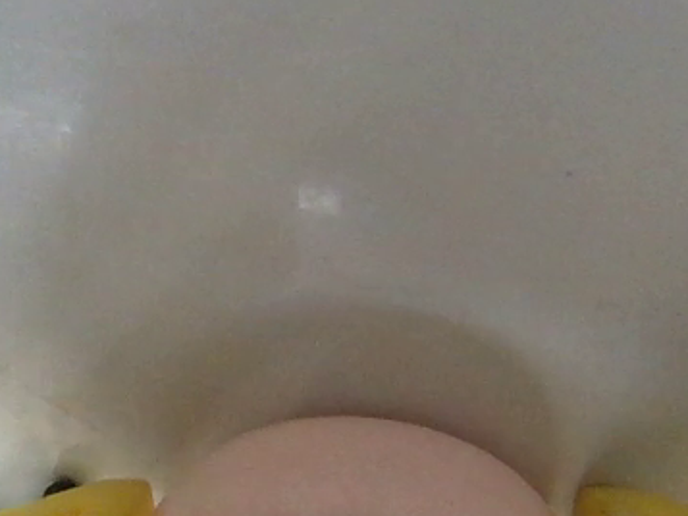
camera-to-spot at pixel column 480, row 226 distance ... 0.07 metres.
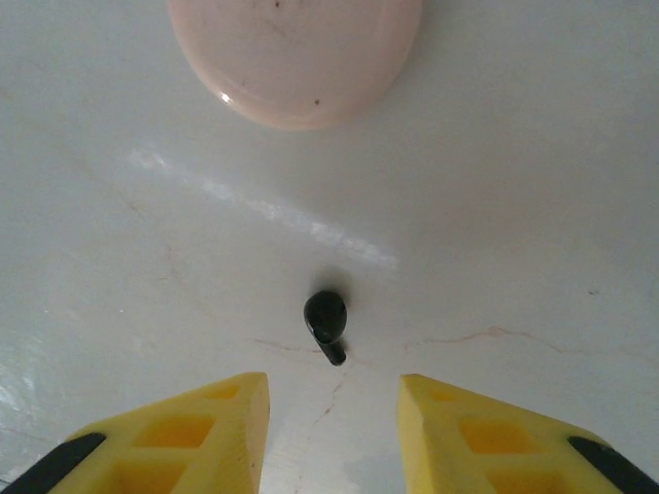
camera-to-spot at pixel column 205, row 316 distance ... 0.15 metres.
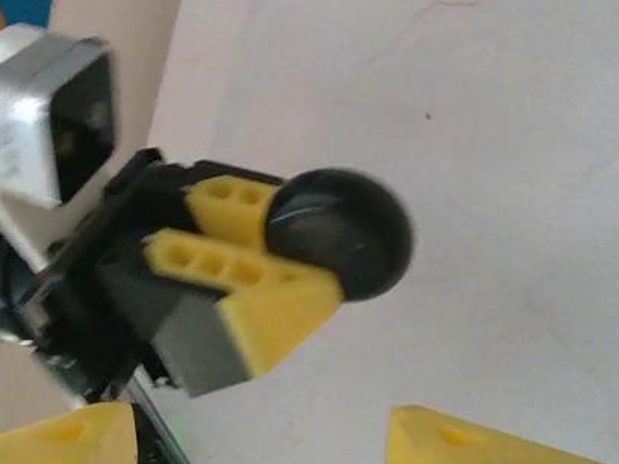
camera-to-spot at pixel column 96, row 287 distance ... 0.20 metres.
